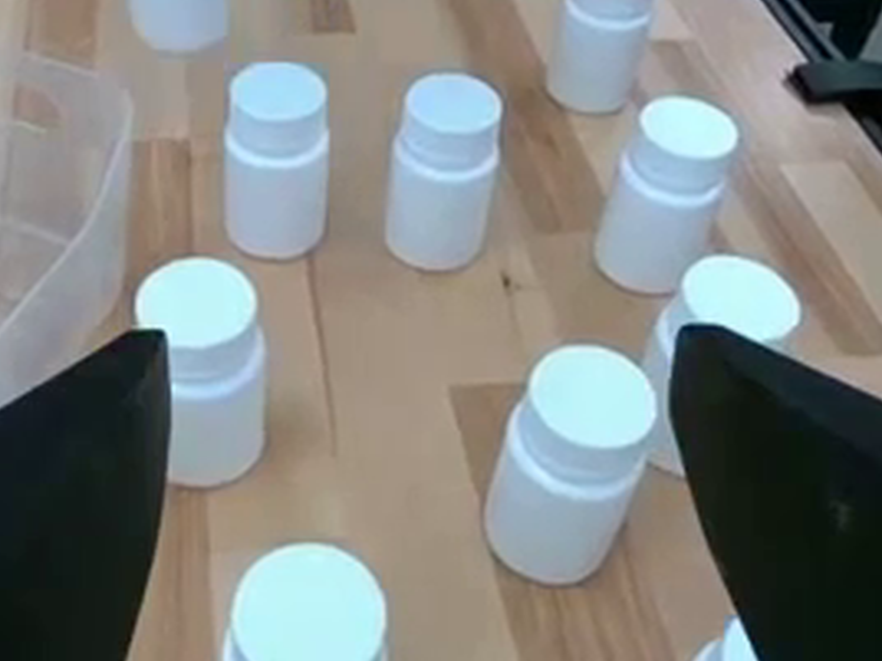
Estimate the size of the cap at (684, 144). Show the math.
True span ≈ 3.3 cm
Endpoints: (639, 126), (728, 162)
Span in pixels = √((728 - 639)² + (162 - 126)²) = 96 px
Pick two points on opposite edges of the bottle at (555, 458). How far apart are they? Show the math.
True span ≈ 3.7 cm
Endpoints: (505, 442), (633, 485)
Span in pixels = √((633 - 505)² + (485 - 442)²) = 135 px
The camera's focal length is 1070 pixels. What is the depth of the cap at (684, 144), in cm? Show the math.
Distance = focal length × true span / span in pixels = 1070 × 3.3 / 96 = 36.8 cm
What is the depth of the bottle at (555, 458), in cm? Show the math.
Distance = focal length × true span / span in pixels = 1070 × 3.7 / 135 = 29.3 cm
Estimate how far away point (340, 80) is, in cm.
51.7
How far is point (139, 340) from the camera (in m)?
0.104
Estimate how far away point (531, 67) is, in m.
0.536
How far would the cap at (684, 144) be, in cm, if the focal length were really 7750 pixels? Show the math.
Distance = focal length × true span / span in pixels = 7750 × 3.3 / 96 = 266.4 cm
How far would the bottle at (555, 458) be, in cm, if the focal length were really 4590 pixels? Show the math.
Distance = focal length × true span / span in pixels = 4590 × 3.7 / 135 = 125.8 cm
